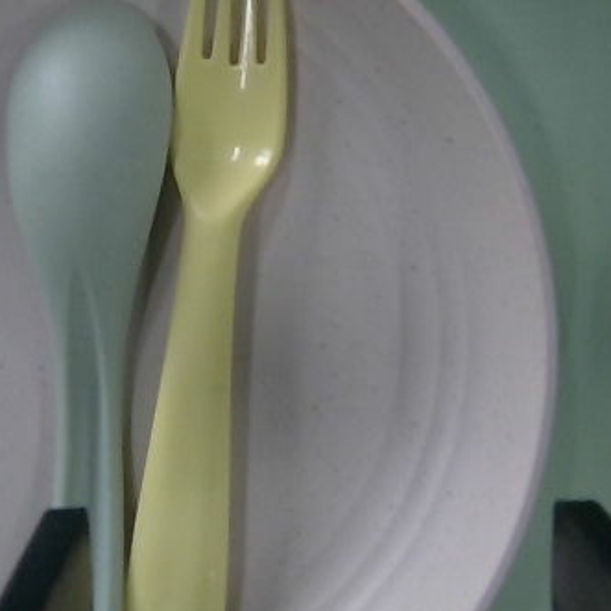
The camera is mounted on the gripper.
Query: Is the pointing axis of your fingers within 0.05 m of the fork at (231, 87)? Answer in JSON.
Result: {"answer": false}
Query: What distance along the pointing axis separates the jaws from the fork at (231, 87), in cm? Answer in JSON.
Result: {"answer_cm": 4.2}
